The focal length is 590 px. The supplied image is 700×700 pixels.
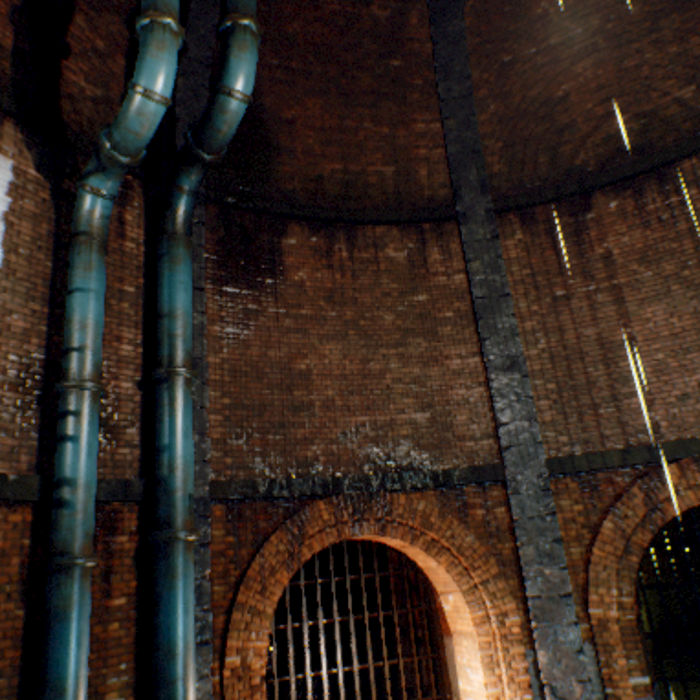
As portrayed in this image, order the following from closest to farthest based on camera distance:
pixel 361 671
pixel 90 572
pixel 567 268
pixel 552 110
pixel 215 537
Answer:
pixel 90 572 < pixel 215 537 < pixel 567 268 < pixel 552 110 < pixel 361 671

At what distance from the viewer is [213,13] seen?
10.4m

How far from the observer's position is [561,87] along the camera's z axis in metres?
11.4

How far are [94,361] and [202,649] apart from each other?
12.7 feet

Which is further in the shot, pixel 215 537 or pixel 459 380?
pixel 459 380

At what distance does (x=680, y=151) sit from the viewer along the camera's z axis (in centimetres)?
1017

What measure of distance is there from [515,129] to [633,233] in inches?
123

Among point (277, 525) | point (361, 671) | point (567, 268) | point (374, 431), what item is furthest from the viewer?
point (361, 671)

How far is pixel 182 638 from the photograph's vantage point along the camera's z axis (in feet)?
22.7

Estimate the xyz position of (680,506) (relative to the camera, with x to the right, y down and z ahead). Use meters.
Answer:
(5.07, 2.40, 8.99)

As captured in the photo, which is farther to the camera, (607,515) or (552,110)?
(552,110)

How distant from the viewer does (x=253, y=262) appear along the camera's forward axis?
10.1 meters

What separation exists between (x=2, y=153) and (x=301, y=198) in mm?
4950

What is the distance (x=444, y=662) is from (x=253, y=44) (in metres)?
11.2

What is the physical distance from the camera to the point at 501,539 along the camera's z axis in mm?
9397

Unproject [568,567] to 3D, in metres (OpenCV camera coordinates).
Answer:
(3.42, 3.39, 9.16)

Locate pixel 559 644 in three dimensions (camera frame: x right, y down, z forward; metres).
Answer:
(3.11, 4.35, 8.68)

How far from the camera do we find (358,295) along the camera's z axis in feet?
34.9

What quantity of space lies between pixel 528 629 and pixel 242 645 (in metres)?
4.33

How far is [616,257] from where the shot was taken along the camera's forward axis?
34.1 ft

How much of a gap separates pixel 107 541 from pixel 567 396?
7406mm

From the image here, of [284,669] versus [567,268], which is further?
[284,669]

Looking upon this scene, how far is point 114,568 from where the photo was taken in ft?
23.7
